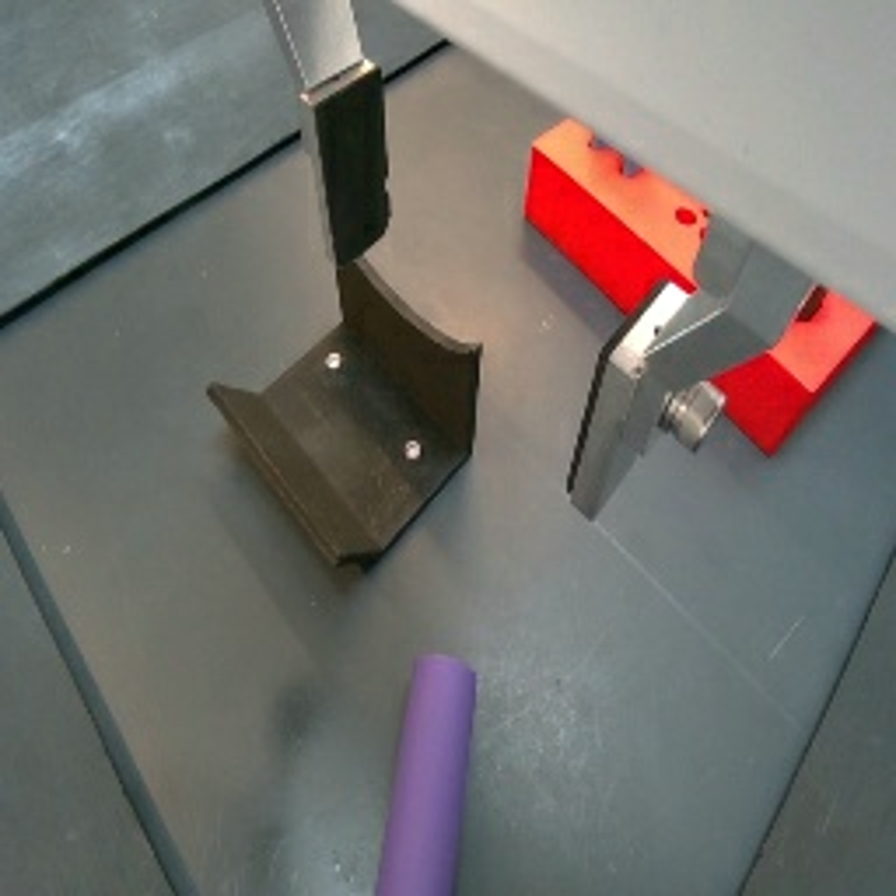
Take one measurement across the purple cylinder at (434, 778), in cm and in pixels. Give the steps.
Physical span: about 2.9 cm
Edge pixels: (398, 772), (464, 783)
Span in the image = sqrt((464 - 398)^2 + (783 - 772)^2) = 67 px
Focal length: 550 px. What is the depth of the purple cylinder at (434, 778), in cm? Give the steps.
Depth = focal length * physical span / span in the image = 550 * 2.9 / 67 = 23.8 cm
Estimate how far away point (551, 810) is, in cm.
25.8
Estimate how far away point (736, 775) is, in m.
0.27
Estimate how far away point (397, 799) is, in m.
0.24
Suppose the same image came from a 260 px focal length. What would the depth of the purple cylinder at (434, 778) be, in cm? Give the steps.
Depth = focal length * physical span / span in the image = 260 * 2.9 / 67 = 11.3 cm
